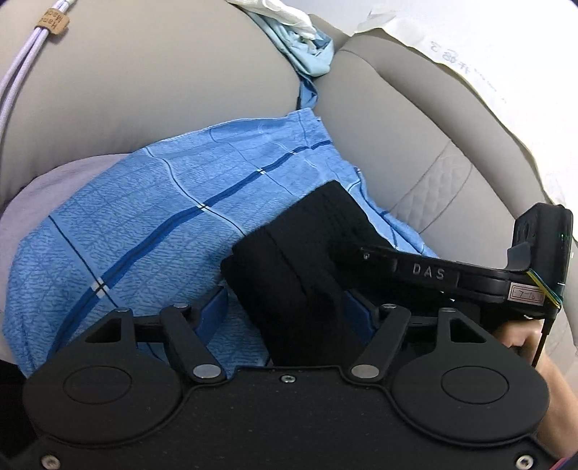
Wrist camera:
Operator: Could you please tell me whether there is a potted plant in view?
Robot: No, there isn't.
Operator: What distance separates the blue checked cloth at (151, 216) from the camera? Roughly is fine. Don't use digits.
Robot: seventeen centimetres
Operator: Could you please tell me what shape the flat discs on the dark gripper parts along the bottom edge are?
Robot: Round, like circles
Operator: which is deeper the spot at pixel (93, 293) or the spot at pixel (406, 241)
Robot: the spot at pixel (406, 241)
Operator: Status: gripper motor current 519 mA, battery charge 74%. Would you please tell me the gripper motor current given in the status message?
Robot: The gripper motor current is 519 mA.
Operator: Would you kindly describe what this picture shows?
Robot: A dark gripper is at a blue cloth with dark and white lines, with a black item on top of it, padded grey upholstery behind and a hand holding a black device at the right.
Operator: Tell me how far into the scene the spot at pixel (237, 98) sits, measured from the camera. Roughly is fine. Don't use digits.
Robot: thirty-two centimetres
